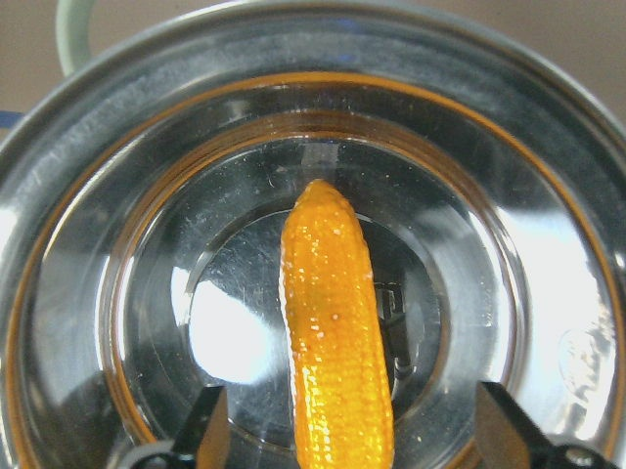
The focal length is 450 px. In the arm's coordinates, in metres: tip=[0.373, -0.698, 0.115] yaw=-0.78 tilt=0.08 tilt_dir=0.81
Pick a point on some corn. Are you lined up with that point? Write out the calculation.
Corn: at (339, 386)
Going straight down, the gripper lands at: (345, 381)
Gap right in the picture ≈ -0.002 m
Gap up in the picture ≈ -0.002 m
Picture right, in the arm's axes = (cos(yaw), sin(yaw)) = (cos(-0.78), sin(-0.78)) = (0.711, -0.703)
Picture up, in the arm's axes = (-sin(yaw), cos(yaw)) = (0.703, 0.711)
Move = gap right * picture right + gap up * picture up = -0.002 * (0.711, -0.703) + (-0.002) * (0.703, 0.711) = (-0.003, 0.000) m
New position = tip + move = (0.373, -0.698) + (-0.003, 0.000) = (0.370, -0.698) m
Length of the move = sqrt((-0.003)^2 + 0.000^2) = 0.003 m
Lined up (within 0.02 m)? 0.003 < 0.02, so yes
